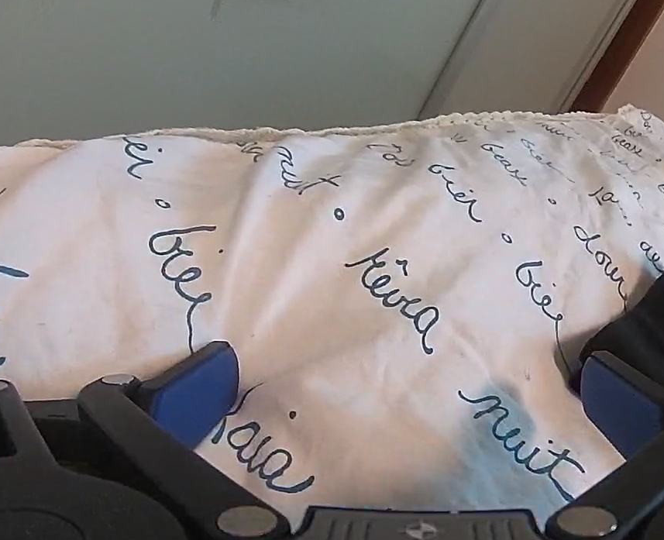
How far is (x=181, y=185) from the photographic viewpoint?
18.9 cm

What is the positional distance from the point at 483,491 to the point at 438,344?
5.1 centimetres

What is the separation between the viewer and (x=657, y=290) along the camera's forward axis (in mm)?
238

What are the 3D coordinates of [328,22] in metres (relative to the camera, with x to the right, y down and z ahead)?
(-0.010, -0.299, 0.656)

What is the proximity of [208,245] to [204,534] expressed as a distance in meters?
0.118

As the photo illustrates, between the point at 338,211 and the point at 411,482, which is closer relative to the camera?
the point at 411,482

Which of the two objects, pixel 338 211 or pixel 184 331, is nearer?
pixel 184 331

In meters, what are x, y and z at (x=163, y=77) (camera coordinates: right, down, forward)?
(-0.184, -0.200, 0.573)

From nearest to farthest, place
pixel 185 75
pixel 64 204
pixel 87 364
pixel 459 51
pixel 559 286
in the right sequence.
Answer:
pixel 87 364 → pixel 64 204 → pixel 559 286 → pixel 185 75 → pixel 459 51

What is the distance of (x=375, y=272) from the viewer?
0.626 ft

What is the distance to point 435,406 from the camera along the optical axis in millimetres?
161

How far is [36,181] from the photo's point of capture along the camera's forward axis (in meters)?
0.159

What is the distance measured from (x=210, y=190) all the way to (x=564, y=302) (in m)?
0.147

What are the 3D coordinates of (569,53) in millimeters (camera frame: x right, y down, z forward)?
(554, -514, 1216)

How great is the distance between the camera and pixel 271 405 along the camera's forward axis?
14.9 centimetres

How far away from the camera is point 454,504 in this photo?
0.139 m

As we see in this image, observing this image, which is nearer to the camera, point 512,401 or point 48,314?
point 48,314

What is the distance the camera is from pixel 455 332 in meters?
0.186

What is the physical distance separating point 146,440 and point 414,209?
0.526 ft

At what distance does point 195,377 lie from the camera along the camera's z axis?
0.407 ft

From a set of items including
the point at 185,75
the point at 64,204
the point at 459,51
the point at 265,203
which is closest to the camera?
the point at 64,204

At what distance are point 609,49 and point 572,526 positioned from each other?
162.8 centimetres

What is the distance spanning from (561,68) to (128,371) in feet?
4.441
